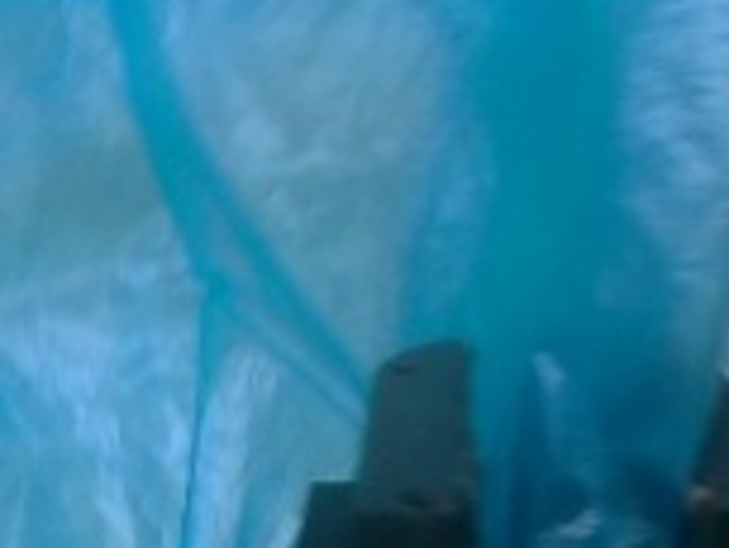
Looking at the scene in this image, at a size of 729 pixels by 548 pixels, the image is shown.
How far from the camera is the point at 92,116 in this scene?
18.1cm

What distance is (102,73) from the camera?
0.605ft

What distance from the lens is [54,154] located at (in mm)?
178

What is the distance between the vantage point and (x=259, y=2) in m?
0.19

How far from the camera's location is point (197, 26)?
0.19 m

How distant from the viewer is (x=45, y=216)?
173 millimetres

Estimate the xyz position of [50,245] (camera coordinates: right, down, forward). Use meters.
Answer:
(-0.050, -0.004, 0.171)

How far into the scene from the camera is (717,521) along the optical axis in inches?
2.78

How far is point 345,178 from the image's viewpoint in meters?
0.17

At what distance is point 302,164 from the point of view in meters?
0.17
